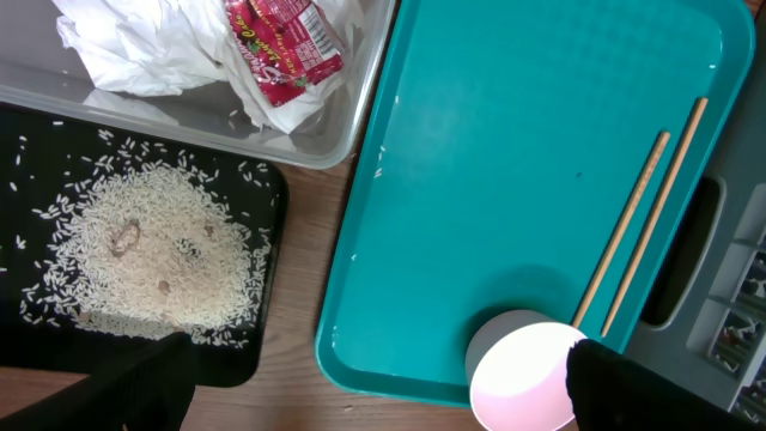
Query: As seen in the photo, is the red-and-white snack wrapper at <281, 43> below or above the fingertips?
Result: above
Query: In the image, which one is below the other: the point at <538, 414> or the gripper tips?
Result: the point at <538, 414>
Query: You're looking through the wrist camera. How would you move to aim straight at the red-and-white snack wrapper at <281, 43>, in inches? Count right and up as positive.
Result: -2.7, +2.5
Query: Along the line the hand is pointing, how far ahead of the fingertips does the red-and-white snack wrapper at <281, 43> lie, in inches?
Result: 8.3
